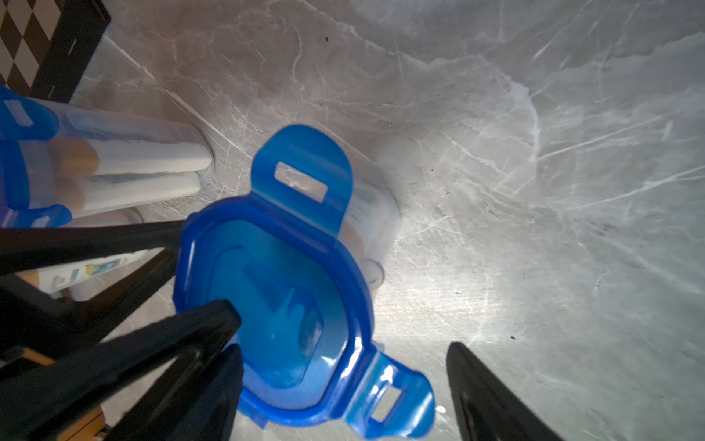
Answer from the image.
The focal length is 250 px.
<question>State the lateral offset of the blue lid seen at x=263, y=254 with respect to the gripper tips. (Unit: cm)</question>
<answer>left by 3.0</answer>
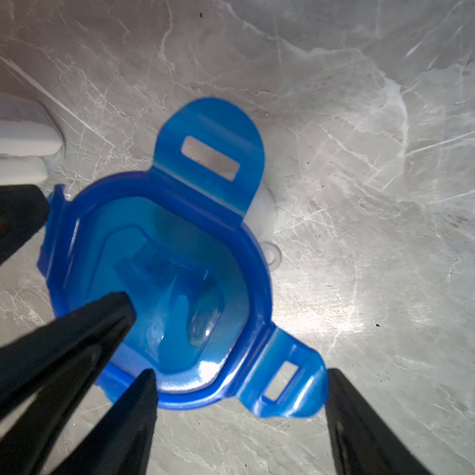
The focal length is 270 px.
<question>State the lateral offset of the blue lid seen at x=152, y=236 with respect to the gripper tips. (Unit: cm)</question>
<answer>left by 3.1</answer>
